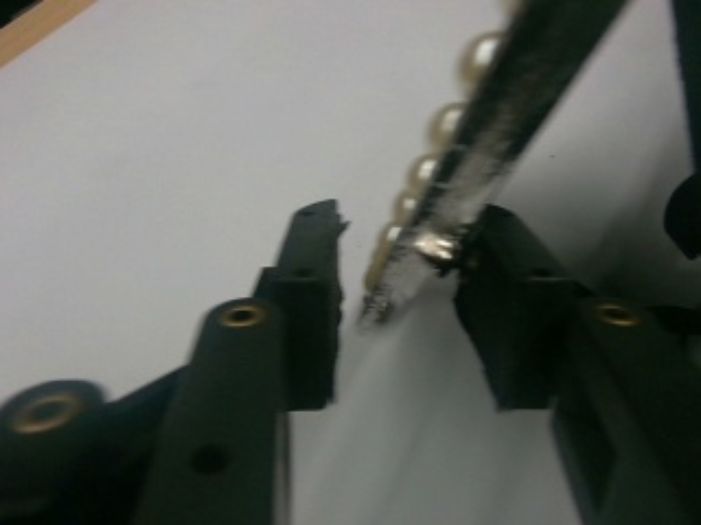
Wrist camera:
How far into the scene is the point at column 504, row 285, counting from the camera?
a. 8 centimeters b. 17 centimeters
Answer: a
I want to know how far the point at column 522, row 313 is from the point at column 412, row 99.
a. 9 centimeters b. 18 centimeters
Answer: b
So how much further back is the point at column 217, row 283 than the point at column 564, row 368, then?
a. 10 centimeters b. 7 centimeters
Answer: a
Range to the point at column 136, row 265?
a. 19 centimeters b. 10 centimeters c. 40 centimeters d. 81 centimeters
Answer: a
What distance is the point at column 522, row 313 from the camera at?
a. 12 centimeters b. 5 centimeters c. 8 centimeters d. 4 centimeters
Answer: c
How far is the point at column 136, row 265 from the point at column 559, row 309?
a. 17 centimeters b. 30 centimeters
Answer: a
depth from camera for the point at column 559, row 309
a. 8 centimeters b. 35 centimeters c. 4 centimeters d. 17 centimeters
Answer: a
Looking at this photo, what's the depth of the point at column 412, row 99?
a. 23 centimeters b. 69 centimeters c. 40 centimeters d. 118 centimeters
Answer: a
